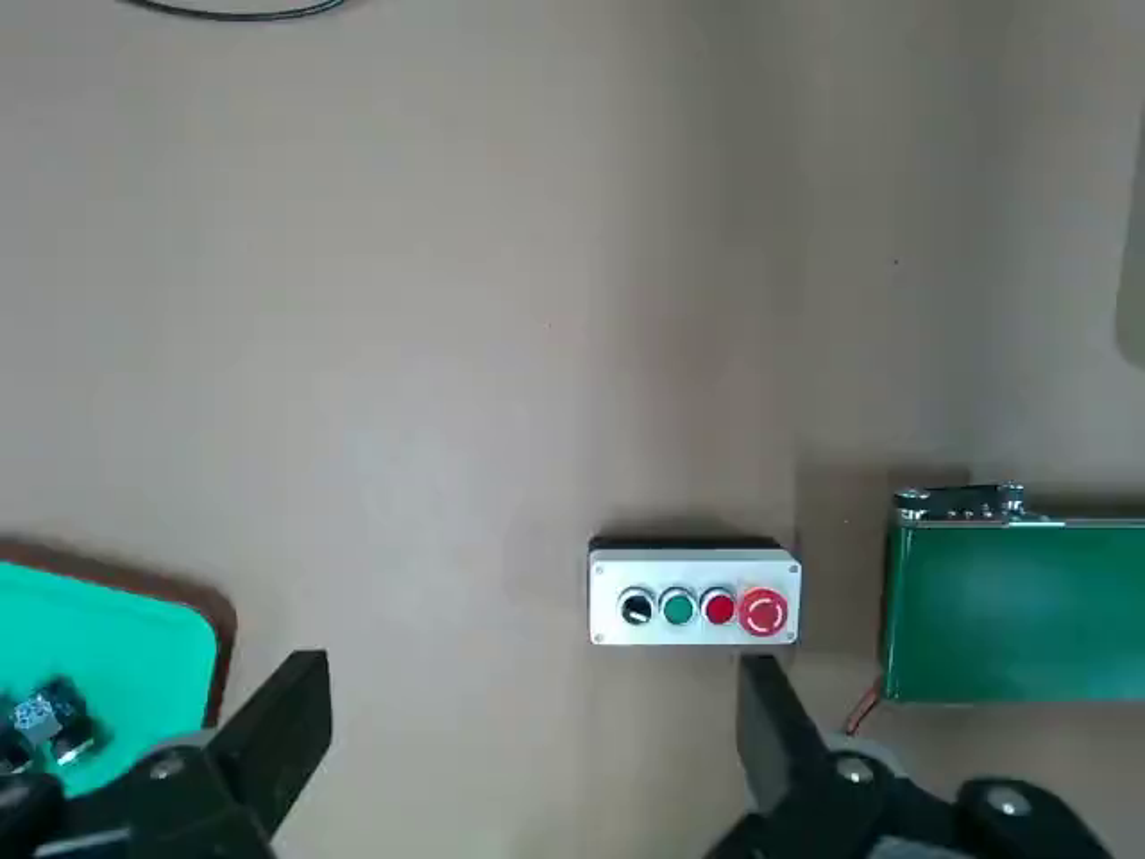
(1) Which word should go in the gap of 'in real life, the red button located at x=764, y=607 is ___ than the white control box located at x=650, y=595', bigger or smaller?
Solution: smaller
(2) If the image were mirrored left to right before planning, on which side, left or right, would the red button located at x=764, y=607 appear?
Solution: left
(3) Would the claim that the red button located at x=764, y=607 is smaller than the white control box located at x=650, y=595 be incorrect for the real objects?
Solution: no
